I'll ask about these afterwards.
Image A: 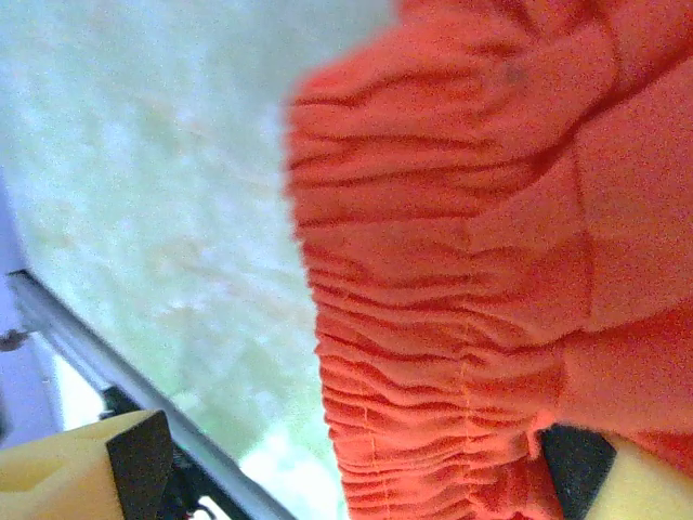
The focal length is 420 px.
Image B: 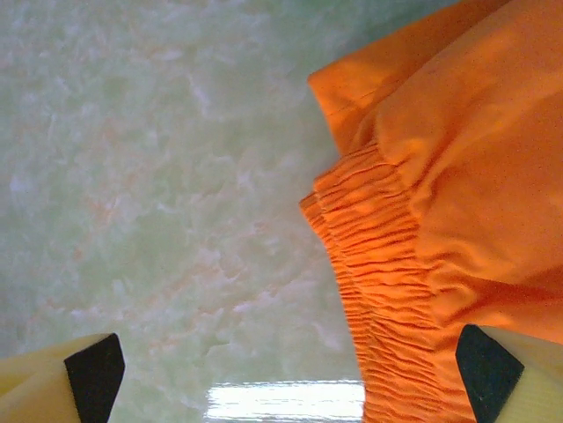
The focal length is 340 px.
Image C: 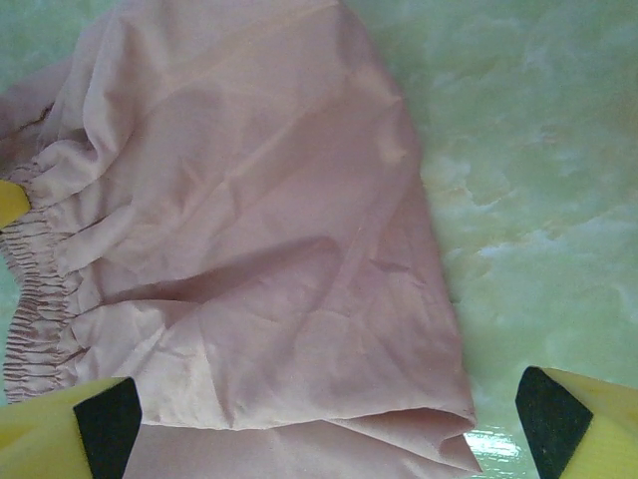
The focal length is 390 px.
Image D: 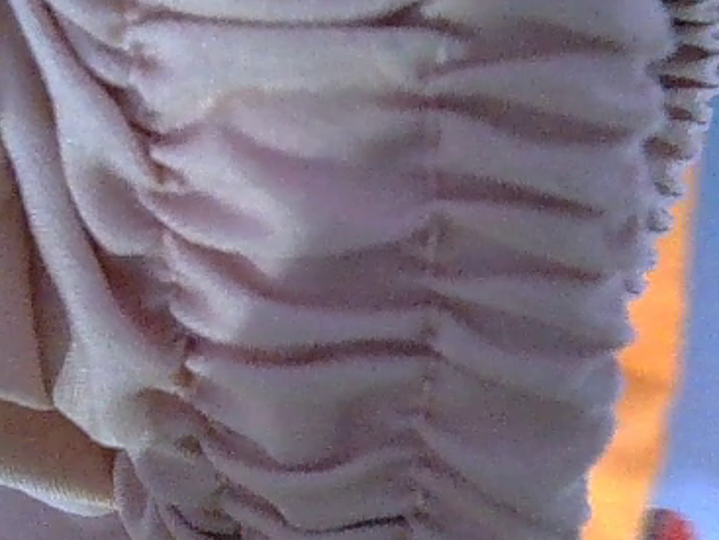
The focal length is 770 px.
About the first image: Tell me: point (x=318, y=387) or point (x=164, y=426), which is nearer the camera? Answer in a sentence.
Looking at point (x=318, y=387) and point (x=164, y=426), the camera sits closer to point (x=164, y=426).
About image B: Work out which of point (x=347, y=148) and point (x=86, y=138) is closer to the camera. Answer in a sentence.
Point (x=347, y=148) and point (x=86, y=138) differ in depth, and the closer of them is point (x=347, y=148).
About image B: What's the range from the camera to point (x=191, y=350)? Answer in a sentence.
By my estimate, point (x=191, y=350) is 28.9 cm from the camera.
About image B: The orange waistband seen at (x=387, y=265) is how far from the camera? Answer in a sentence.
Looking through the camera, the orange waistband seen at (x=387, y=265) is about 17.3 cm away.
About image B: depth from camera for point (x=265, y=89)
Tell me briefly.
The photo places point (x=265, y=89) at a depth of 26.3 cm.
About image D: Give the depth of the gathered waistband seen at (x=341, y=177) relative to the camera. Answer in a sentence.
The depth at the gathered waistband seen at (x=341, y=177) is 6.2 cm.
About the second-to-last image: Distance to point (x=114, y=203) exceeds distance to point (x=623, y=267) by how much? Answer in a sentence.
From the viewpoint, point (x=114, y=203) is farther than point (x=623, y=267) by approximately 3.8 cm.
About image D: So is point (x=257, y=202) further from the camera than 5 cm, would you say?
Yes
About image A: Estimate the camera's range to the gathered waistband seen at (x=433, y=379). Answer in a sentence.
The camera is separated from the gathered waistband seen at (x=433, y=379) by 11.3 cm.
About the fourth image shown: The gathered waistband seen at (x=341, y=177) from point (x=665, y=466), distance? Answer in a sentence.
The segment joining the gathered waistband seen at (x=341, y=177) and point (x=665, y=466) has a length of 47.0 cm.
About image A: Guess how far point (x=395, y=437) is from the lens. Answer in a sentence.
Seen from the camera, point (x=395, y=437) lies at a depth of 12.0 cm.
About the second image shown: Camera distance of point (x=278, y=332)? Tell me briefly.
Looking through the camera, point (x=278, y=332) is about 26.4 cm away.
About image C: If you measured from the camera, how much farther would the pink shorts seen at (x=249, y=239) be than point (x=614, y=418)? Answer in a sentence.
Measured from the camera, the pink shorts seen at (x=249, y=239) sit behind point (x=614, y=418) by 15.6 cm.
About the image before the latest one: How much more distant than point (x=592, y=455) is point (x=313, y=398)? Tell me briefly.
The range offset of point (x=313, y=398) beyond point (x=592, y=455) is 11.0 cm.
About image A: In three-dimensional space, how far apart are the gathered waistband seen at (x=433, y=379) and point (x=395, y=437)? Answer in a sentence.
A straight line from the gathered waistband seen at (x=433, y=379) to point (x=395, y=437) would be 2.2 cm long.
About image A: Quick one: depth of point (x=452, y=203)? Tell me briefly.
Point (x=452, y=203) has a depth from the camera of 10.7 cm.
